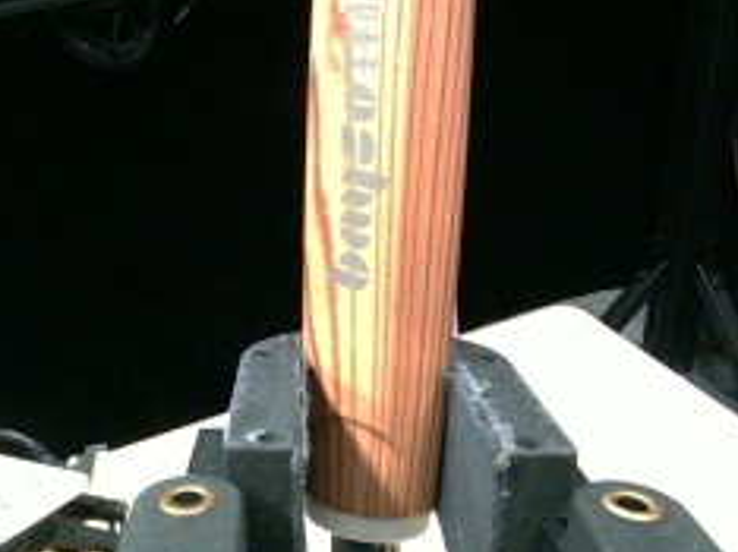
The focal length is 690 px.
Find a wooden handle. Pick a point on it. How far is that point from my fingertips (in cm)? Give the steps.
Where the fingertips would meet: at (356, 380), depth ≈ 11.2 cm
Wooden handle: at (386, 231), depth ≈ 8.7 cm
Forward = object depth - fingertip depth = 8.7 - 11.2 = -2.5 cm
Right of the fingertips ≈ 0.2 cm
Down from the fingertips ≈ -2.0 cm
Straight-line distance = √(forward² + right² + down²) = √((-2.5)² + 0.2² + (-2.0)²) = 3.2 cm
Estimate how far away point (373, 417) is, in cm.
9.0
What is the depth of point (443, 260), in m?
0.090
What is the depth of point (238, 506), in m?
0.069
